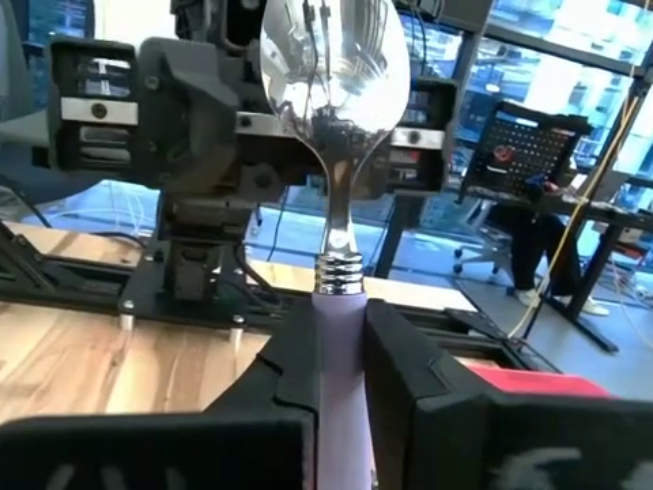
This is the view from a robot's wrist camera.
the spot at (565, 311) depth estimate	307 cm
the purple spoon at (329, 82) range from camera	9 cm
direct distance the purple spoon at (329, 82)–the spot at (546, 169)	234 cm
